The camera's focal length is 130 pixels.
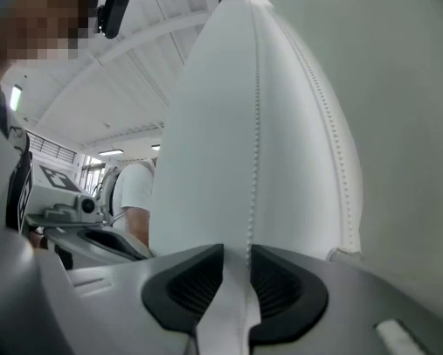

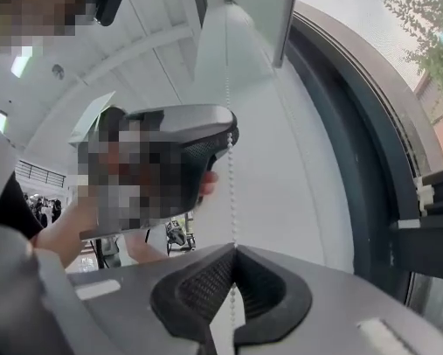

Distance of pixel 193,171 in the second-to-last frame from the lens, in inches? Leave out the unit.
5.3

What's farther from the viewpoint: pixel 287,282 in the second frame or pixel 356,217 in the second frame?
pixel 356,217 in the second frame

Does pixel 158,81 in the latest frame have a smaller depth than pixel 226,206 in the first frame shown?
No.

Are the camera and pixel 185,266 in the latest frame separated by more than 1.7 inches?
Yes.

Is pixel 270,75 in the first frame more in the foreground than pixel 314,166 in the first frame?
No.

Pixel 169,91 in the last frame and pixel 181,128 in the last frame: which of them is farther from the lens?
pixel 169,91 in the last frame

